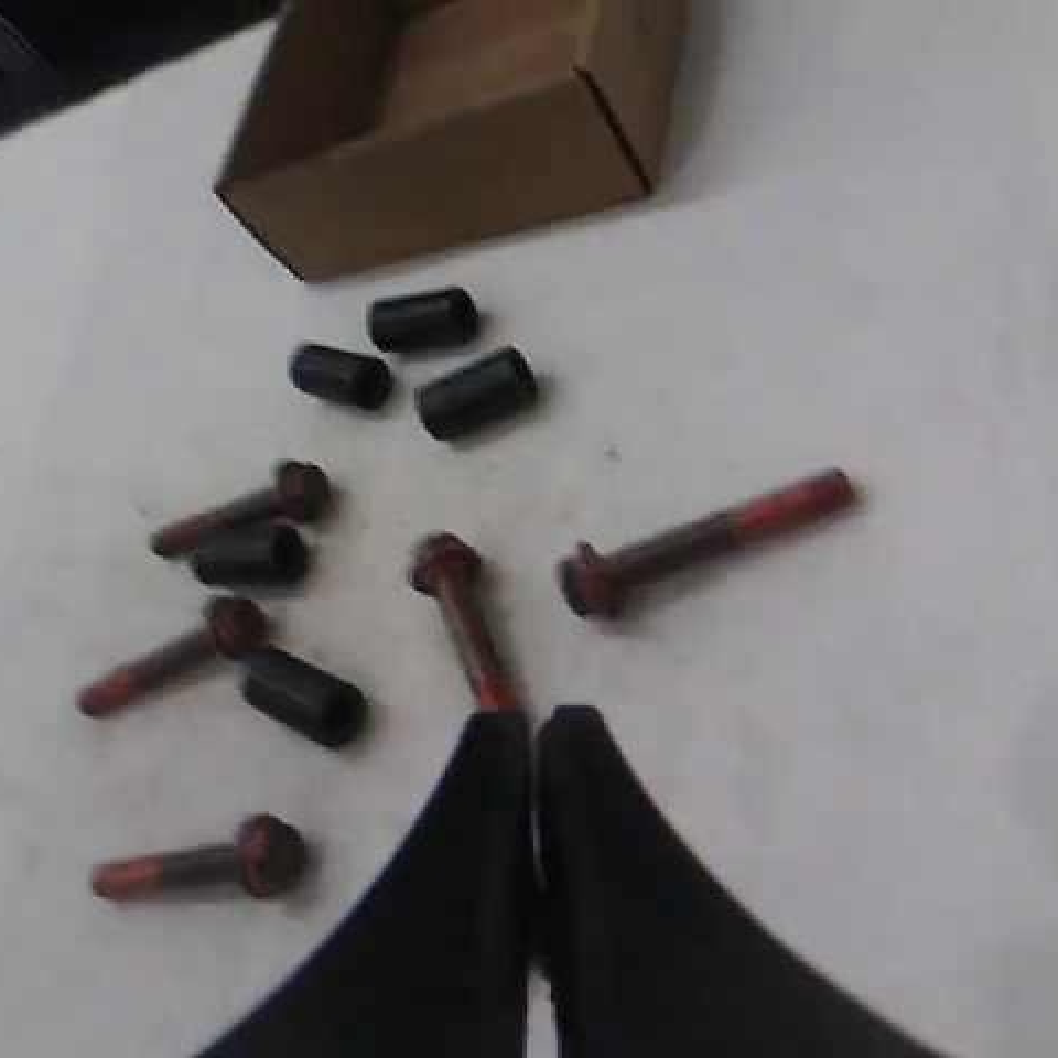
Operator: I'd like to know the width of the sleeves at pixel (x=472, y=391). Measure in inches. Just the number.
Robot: 0.8
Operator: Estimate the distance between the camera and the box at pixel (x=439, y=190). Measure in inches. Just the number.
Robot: 14.3
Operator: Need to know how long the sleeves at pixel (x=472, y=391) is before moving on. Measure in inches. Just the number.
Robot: 1.5
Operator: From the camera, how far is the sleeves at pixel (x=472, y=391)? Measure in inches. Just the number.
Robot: 12.9
